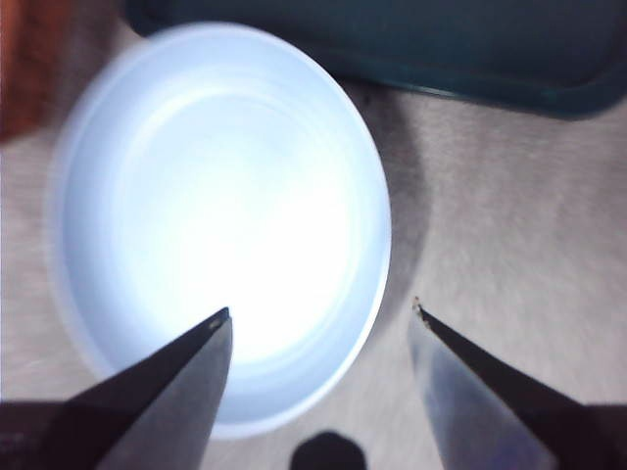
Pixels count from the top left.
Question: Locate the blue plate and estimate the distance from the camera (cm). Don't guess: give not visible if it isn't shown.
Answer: (x=215, y=214), 24.6 centimeters

